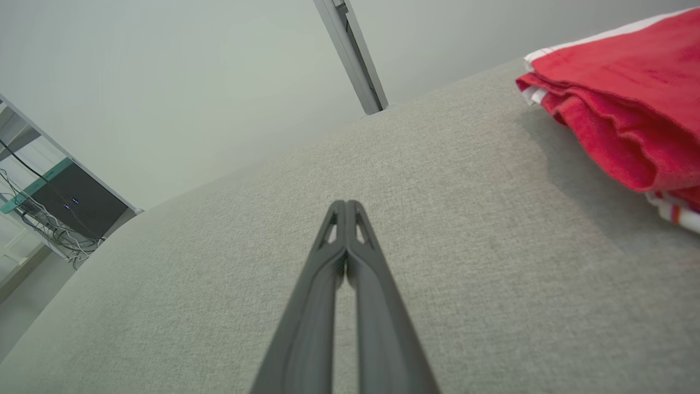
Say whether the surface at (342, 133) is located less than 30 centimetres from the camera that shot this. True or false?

false

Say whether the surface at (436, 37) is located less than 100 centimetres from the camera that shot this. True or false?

true

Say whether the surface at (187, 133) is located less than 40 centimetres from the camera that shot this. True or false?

false

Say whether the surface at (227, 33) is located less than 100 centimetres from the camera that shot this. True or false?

true

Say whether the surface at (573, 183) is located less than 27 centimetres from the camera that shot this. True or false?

true

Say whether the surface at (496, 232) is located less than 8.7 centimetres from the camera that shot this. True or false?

false

